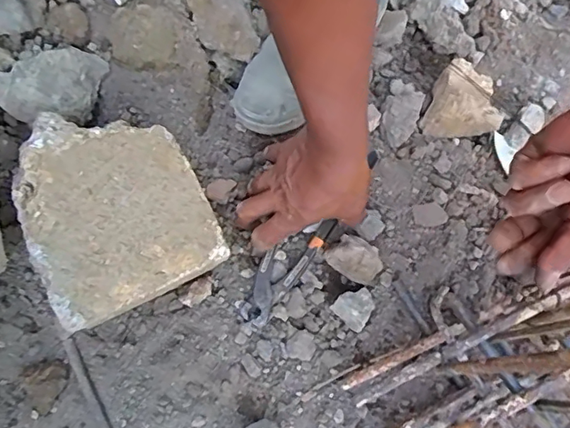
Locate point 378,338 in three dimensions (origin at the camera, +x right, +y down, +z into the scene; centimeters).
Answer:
(9.5, 12.7, 51.4)

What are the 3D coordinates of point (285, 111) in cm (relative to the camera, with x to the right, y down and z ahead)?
(0.0, -11.2, 54.7)

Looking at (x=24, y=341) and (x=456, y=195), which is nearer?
(x=24, y=341)

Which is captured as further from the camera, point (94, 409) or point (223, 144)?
point (223, 144)

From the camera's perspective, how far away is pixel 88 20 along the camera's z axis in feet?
1.767

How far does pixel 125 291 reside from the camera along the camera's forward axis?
1.425 ft

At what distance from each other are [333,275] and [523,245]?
0.203 m

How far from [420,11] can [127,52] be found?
36.2 cm

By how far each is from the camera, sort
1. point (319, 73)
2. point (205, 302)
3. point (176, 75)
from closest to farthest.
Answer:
point (319, 73), point (205, 302), point (176, 75)

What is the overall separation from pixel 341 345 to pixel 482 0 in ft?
1.630

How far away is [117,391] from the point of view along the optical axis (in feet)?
1.544

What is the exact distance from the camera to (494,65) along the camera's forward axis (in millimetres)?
653

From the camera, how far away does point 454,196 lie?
1.852ft

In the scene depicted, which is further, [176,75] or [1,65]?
[176,75]

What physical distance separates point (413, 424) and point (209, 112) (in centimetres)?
39.0

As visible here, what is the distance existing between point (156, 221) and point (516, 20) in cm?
55.4

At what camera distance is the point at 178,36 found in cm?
55.3

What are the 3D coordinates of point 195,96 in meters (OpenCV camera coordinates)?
(-0.100, -0.131, 0.561)

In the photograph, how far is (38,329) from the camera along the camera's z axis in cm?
47.6

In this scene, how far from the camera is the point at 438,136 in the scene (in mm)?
598

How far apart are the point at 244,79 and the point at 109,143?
189mm

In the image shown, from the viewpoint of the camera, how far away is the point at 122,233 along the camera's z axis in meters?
0.441

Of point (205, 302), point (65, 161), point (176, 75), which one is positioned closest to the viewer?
point (65, 161)
